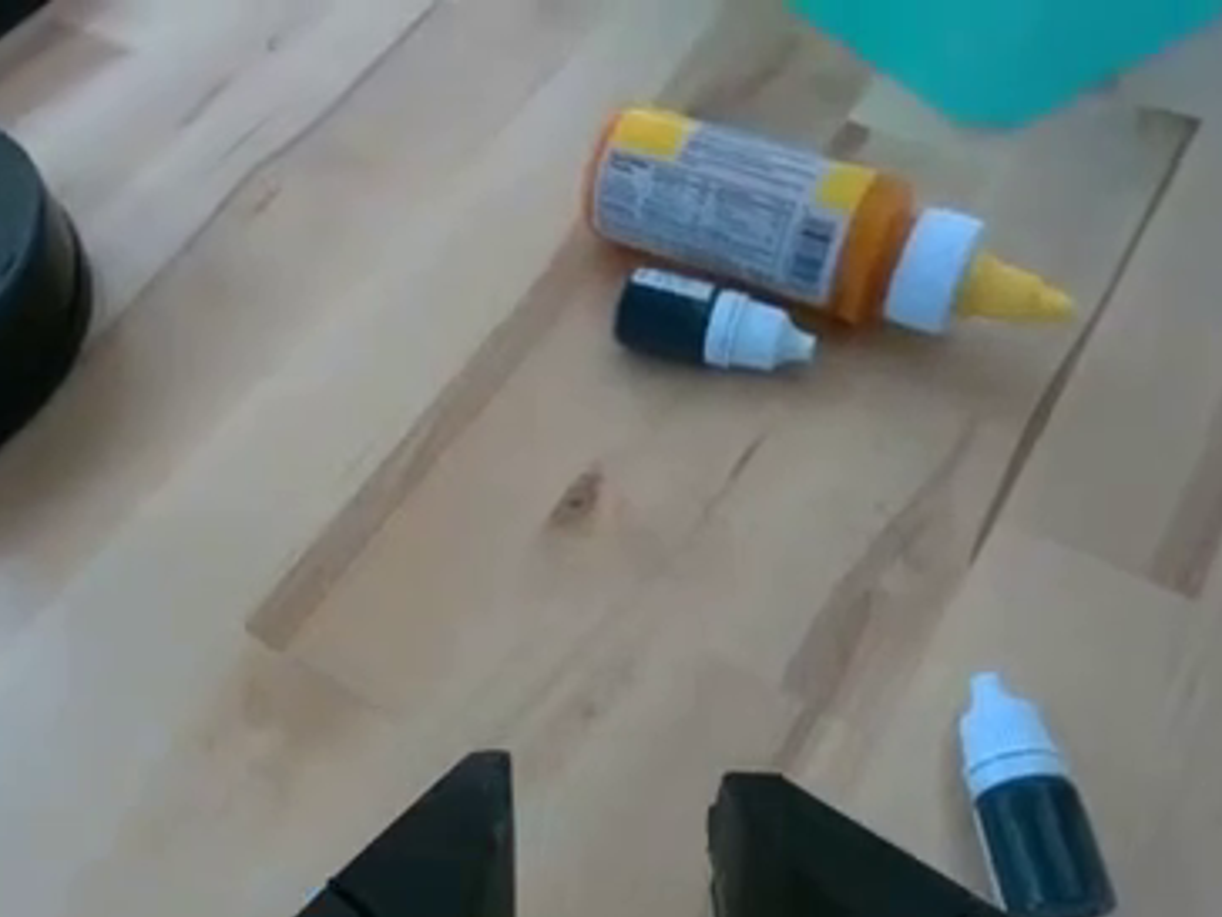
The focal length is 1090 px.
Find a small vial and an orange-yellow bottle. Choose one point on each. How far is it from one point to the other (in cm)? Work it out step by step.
Small vial: at (1032, 827), depth: about 19.4 cm
Orange-yellow bottle: at (720, 199), depth: about 26.1 cm
Difference in the image plane: about 14.5 cm
Depth difference = 26.1 - 19.4 = 6.7 cm
Straight-line distance = sqrt(difference in the image plane^2 + depth difference^2) = sqrt(14.5^2 + 6.7^2) = 16.0 cm
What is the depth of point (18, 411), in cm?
28.1
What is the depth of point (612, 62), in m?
0.339
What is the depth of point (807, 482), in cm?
25.4
